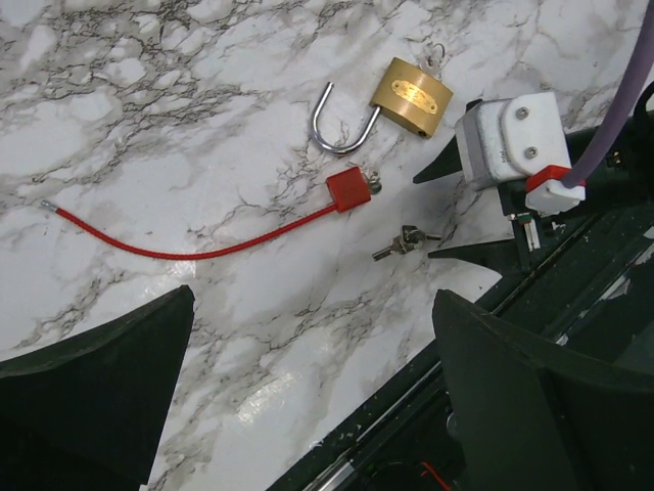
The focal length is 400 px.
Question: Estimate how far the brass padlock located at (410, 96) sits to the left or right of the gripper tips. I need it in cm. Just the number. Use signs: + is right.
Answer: +8.1

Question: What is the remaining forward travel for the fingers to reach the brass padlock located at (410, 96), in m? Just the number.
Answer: 0.264

